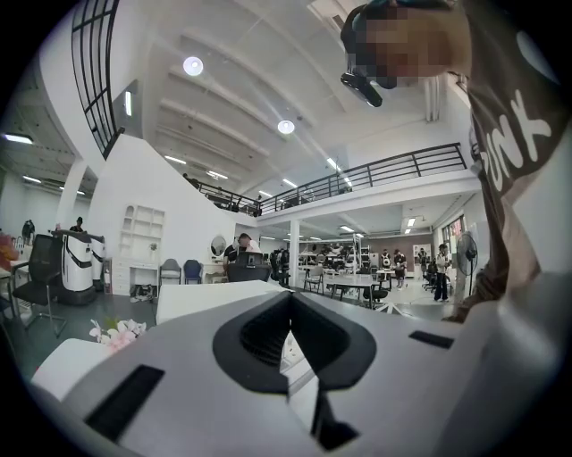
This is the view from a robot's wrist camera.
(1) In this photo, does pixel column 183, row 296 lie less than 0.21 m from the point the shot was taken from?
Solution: no
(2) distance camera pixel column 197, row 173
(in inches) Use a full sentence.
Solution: Measured from the camera, pixel column 197, row 173 is 231.7 in away.
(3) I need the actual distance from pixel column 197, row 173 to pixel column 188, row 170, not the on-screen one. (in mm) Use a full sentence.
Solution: The vector from pixel column 197, row 173 to pixel column 188, row 170 has a length of 487 mm.
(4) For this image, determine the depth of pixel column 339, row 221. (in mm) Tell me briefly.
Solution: The depth of pixel column 339, row 221 is 4619 mm.
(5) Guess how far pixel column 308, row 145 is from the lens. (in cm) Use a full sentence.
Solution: Relative to the camera, pixel column 308, row 145 sits at a depth of 455.0 cm.
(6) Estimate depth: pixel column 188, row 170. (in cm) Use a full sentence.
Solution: The z-distance from the camera to pixel column 188, row 170 is 553.2 cm.
